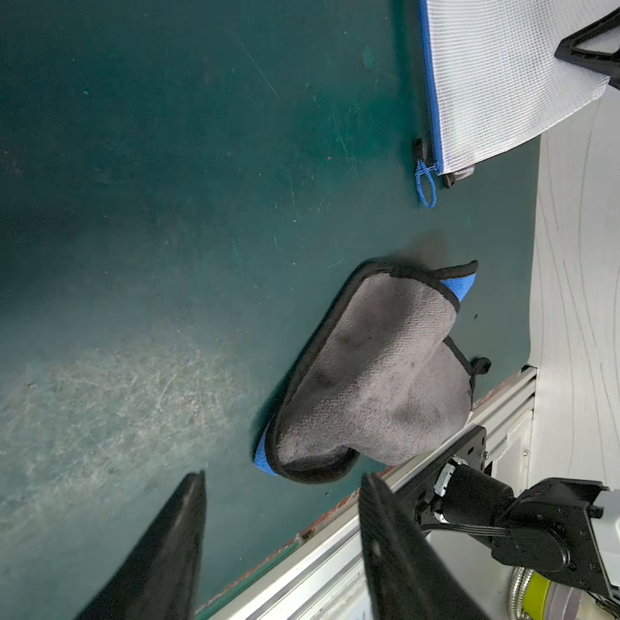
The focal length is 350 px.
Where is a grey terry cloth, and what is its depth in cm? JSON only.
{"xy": [378, 397], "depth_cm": 25.1}
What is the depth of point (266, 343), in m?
0.229
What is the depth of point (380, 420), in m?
0.249
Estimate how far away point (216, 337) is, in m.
0.205
